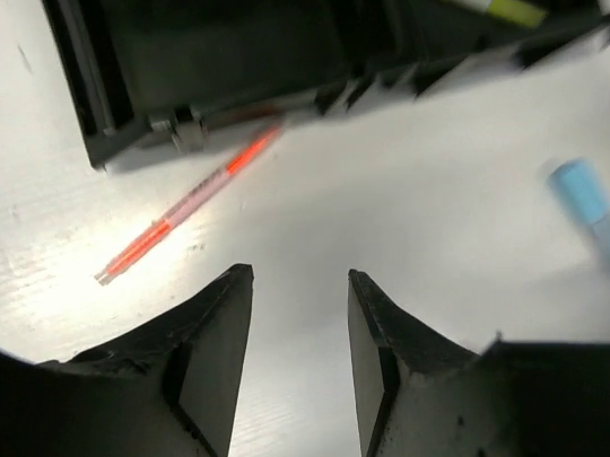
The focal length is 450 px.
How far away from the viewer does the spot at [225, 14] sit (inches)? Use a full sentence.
The distance between the lens and the spot at [225, 14] is 11.3 in.
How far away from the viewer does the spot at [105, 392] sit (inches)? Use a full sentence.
The distance between the lens and the spot at [105, 392] is 2.0 in.
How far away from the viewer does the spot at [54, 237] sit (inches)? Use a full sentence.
The distance between the lens and the spot at [54, 237] is 10.5 in.
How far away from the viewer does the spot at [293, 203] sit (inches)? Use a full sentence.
The distance between the lens and the spot at [293, 203] is 11.5 in.
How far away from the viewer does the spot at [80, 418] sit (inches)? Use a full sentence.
The distance between the lens and the spot at [80, 418] is 2.0 in.
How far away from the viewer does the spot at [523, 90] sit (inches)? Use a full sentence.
The distance between the lens and the spot at [523, 90] is 12.8 in.
